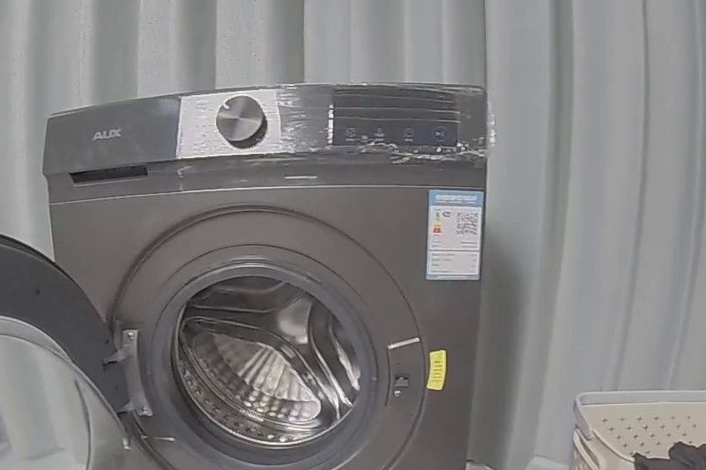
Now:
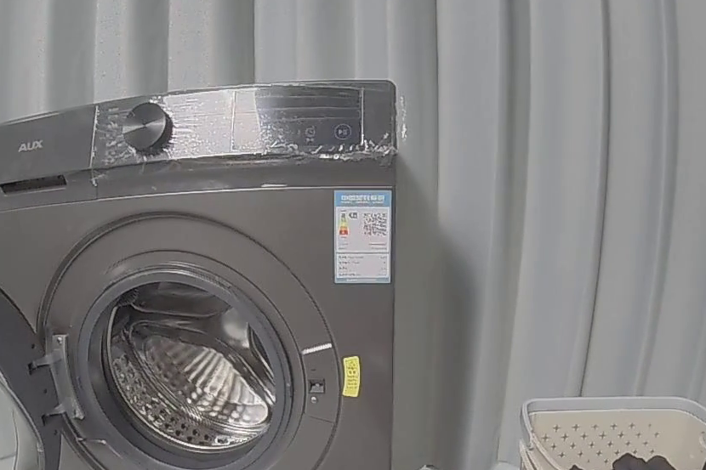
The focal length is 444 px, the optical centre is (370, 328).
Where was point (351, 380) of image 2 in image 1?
[436, 373]
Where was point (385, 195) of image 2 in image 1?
[477, 195]
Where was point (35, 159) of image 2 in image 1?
[112, 148]
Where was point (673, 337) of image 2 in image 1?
[702, 335]
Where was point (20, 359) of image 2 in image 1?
[96, 354]
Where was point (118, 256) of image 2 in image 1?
[200, 249]
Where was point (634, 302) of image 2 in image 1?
[668, 302]
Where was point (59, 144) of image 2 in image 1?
[140, 134]
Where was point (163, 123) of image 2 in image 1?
[259, 117]
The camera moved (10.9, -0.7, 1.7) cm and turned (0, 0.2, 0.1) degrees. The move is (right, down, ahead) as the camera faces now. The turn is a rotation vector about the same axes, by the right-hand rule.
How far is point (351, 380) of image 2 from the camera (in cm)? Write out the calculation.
Match in image 1: (436, 373)
Lens distortion: small
Corrected for the turn = (436, 373) rotated by (0, -0.2, -0.1) degrees = (434, 373)
Parallax in x = 434 − 351 = 83 px
Pixels from centre = 434 − 370 = 64 px
Depth = (focal length × move right − pixels from centre × move ahead) / parallax = (444 × 10.9 − 64 × 1.7) / 83 = (4839.6 − 108.8) / 83 = 4730.8 / 83 = 57.0 cm
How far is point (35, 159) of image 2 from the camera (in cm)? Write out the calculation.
Match in image 1: (112, 148)
Lens distortion: too large to triangulate
Estimated depth ≈ 47.9 cm
